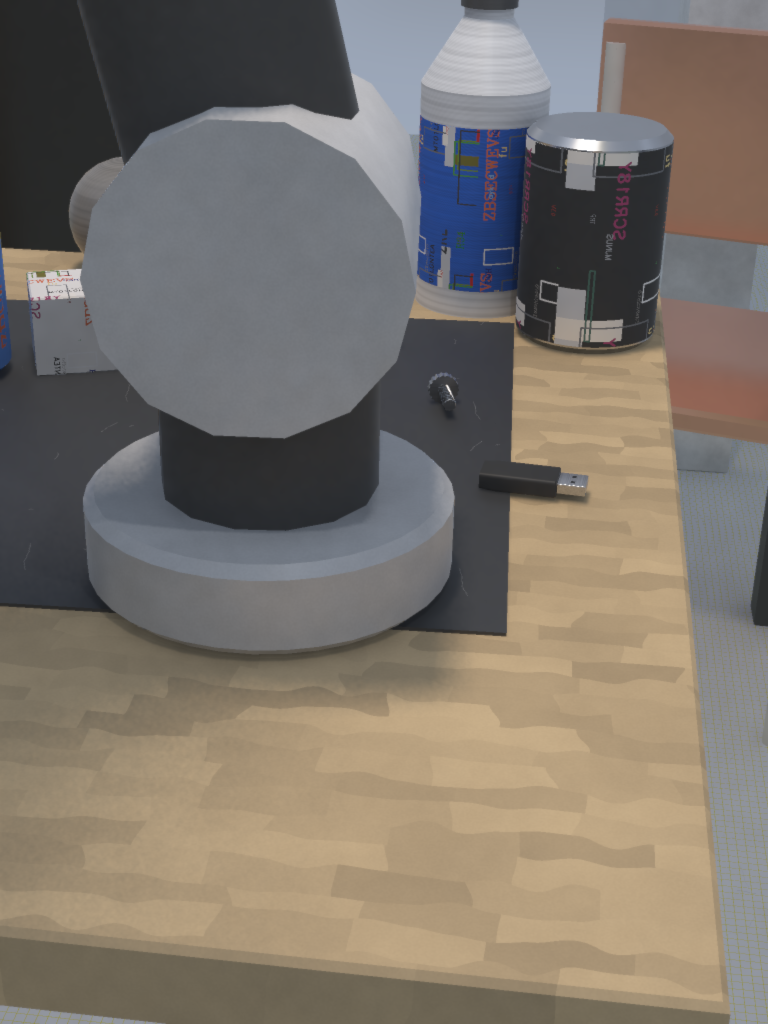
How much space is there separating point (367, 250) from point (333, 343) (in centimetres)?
3.2

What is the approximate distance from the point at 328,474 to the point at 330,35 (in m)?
0.145

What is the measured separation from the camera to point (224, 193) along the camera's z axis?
1.536 ft

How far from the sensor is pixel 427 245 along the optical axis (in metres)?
0.846

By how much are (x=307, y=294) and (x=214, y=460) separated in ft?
0.255

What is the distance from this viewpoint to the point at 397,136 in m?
0.547

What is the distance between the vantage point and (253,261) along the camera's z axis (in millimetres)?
477

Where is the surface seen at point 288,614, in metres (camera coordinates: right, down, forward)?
(-0.032, 0.034, 0.521)

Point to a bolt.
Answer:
(444, 390)

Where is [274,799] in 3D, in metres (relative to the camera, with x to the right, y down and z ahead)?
(-0.033, 0.086, 0.462)

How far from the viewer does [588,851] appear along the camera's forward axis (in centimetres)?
44.3

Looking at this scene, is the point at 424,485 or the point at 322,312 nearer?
the point at 322,312

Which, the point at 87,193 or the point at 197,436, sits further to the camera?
the point at 87,193

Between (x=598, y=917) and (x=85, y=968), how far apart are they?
138mm

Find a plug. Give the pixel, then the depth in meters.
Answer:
(530, 479), 0.644 meters

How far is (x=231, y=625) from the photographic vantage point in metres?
0.523

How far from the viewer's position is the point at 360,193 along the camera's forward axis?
467 mm

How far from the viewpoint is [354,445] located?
1.775 ft

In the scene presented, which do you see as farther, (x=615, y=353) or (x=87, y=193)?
(x=87, y=193)
